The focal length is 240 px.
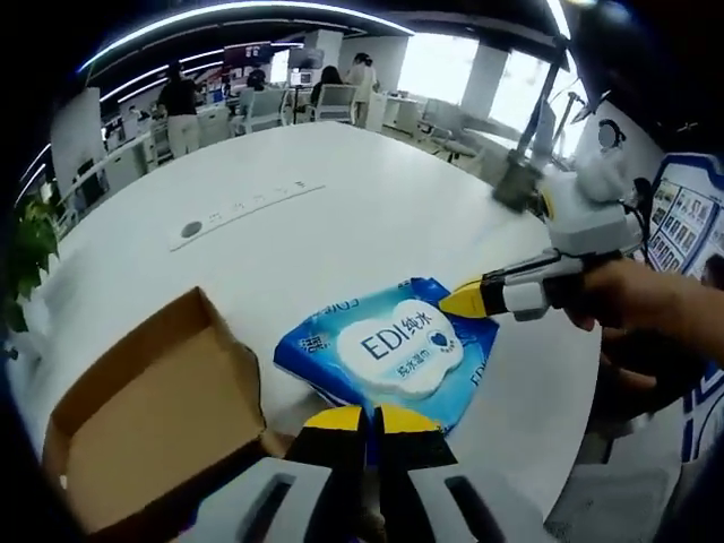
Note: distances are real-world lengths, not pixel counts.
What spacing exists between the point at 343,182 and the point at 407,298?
322 millimetres

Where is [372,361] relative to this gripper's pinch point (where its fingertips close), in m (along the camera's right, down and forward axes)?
(0.002, -0.013, 0.007)

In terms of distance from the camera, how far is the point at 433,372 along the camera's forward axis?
148mm

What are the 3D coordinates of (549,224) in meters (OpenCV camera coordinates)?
(0.143, -0.058, 0.149)

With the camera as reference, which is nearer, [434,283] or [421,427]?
[421,427]

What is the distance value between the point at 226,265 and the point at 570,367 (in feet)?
1.551

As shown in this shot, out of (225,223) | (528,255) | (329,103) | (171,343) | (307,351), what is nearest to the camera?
(307,351)

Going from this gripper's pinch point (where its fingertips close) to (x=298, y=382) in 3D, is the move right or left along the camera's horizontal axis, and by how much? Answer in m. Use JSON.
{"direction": "left", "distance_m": 0.061}

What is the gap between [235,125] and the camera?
5.391 feet

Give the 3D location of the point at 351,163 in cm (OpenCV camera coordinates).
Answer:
(-5.2, -30.8, 49.4)

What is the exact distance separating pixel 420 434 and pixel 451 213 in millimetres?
409

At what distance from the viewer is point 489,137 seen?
5.040ft

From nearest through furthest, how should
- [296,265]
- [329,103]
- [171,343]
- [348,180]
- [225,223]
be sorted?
[171,343] < [296,265] < [225,223] < [348,180] < [329,103]

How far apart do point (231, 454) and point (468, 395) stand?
0.150 meters

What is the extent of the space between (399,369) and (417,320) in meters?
0.056

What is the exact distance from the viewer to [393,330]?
161 mm

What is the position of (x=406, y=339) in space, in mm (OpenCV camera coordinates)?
(23, 31, 162)

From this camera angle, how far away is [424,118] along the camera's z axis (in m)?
3.156

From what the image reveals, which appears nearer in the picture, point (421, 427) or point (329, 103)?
point (421, 427)

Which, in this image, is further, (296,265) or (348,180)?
(348,180)

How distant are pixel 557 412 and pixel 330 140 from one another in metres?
0.813

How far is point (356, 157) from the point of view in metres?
0.527

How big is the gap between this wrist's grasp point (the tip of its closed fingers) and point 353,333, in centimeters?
3.5

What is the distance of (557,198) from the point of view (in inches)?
4.93

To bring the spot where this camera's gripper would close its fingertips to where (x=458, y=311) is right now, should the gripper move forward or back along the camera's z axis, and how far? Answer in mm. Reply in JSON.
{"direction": "forward", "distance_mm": 71}

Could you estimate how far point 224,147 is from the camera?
0.542 meters

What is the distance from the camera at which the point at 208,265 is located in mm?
250
